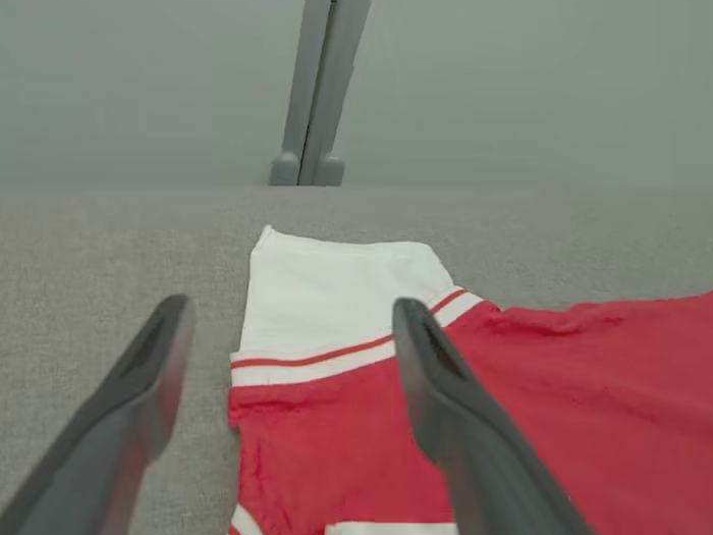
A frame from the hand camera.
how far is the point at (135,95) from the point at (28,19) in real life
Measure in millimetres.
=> 133 millimetres.
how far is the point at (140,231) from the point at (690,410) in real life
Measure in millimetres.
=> 343 millimetres.
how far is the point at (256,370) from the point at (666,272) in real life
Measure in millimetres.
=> 353 millimetres.
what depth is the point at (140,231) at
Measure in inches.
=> 12.3 inches.
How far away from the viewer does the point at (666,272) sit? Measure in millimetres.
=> 430 millimetres.
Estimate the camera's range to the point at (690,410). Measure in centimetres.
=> 29.8 centimetres.
